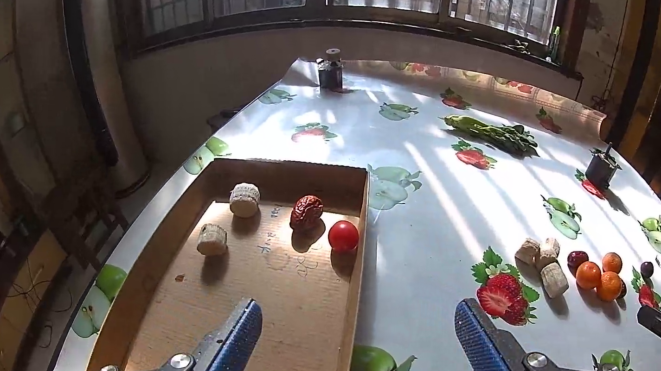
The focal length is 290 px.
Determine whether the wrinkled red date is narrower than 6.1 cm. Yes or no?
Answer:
yes
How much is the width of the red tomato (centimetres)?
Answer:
2.9 cm
